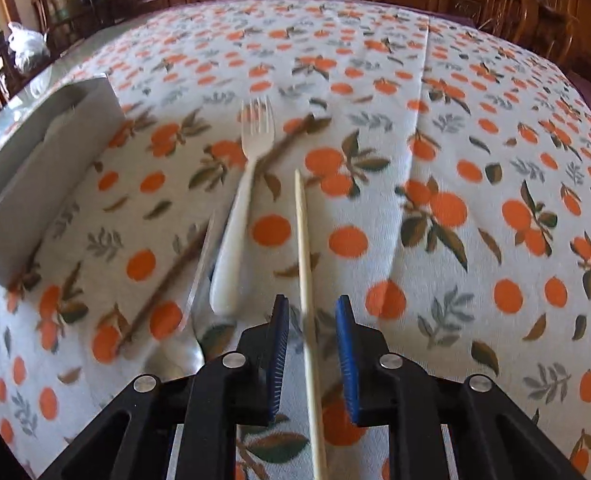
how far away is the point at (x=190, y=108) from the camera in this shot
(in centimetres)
24.1 cm
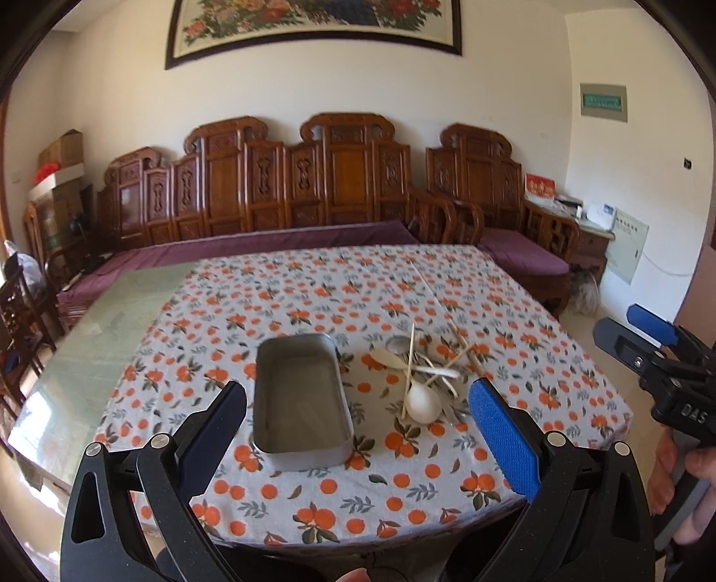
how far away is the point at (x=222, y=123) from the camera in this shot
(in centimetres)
116.9 cm
